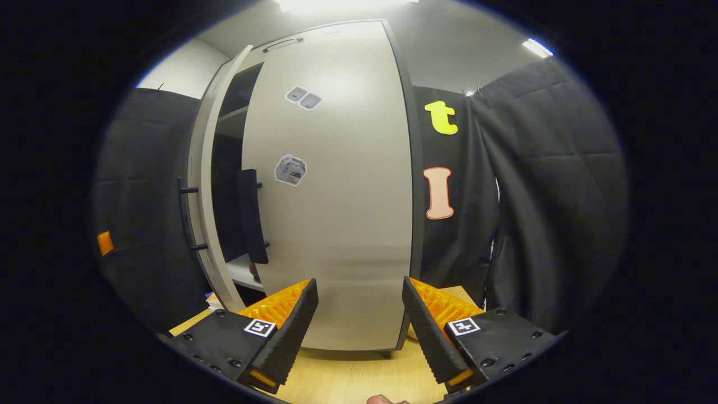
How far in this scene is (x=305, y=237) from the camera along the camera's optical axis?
0.25 m

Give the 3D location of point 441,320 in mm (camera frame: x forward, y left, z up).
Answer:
(74, -46, -73)

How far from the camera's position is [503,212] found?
0.71 metres

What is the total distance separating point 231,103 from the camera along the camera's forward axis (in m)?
0.39

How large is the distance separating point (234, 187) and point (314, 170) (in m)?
0.43

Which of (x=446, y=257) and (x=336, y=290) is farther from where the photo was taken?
(x=446, y=257)

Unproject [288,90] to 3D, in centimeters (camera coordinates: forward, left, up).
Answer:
(21.3, 11.4, 21.1)

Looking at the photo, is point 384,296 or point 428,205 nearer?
point 384,296

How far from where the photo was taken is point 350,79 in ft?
0.70

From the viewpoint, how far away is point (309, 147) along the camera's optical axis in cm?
23.0

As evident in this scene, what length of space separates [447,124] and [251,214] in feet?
3.77

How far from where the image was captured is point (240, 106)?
434 millimetres

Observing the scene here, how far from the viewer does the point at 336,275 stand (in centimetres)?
25.9

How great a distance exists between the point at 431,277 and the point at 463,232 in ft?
1.13

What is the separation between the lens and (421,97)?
0.93 m

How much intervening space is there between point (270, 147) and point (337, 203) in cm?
13.8

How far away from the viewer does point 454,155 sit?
2.969 ft

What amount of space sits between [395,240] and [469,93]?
4.667ft

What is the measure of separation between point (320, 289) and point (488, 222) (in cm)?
91.2

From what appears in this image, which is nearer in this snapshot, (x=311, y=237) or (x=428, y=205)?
(x=311, y=237)

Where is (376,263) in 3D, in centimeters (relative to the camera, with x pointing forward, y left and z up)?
(25.4, -2.6, -9.6)
